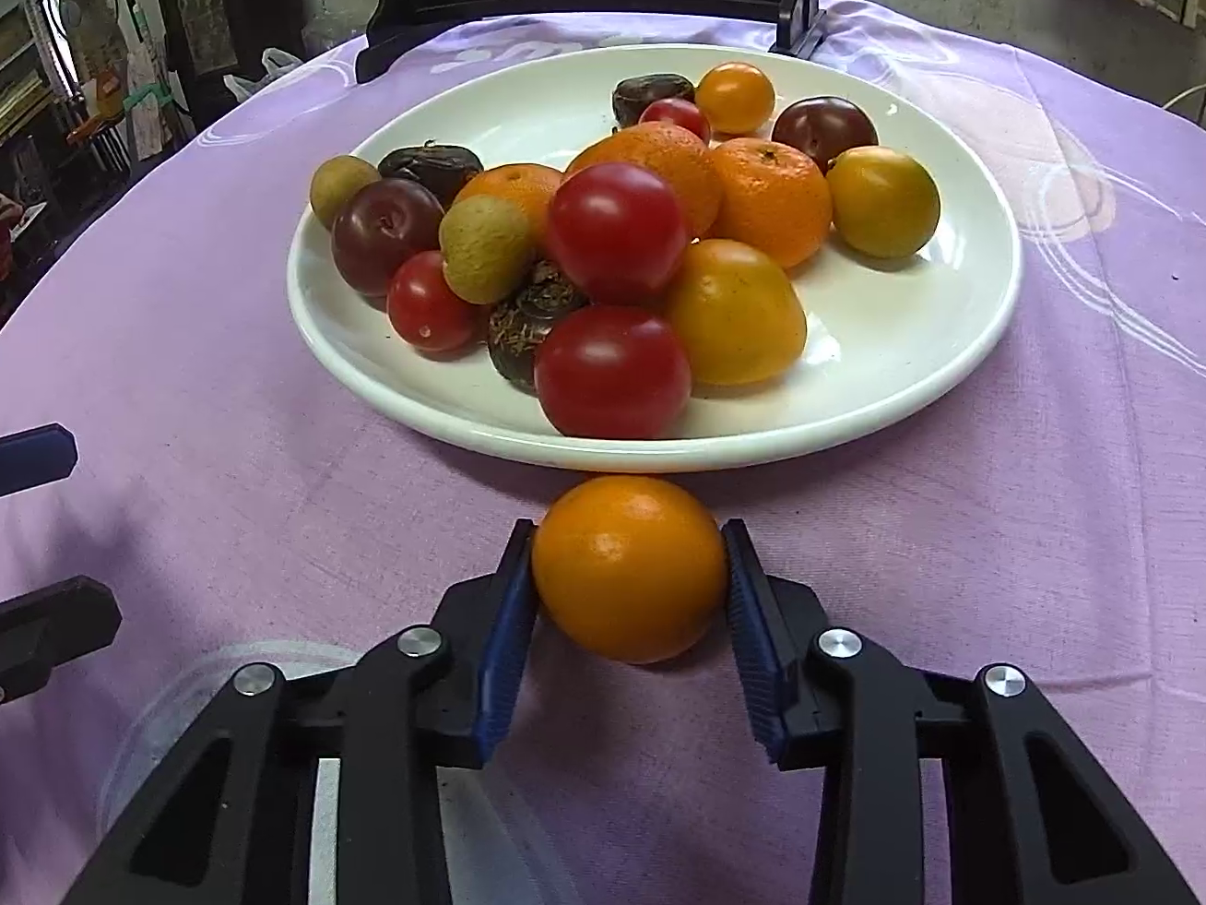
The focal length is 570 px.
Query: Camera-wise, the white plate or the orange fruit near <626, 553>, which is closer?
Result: the orange fruit
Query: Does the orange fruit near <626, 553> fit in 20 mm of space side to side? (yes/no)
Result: no
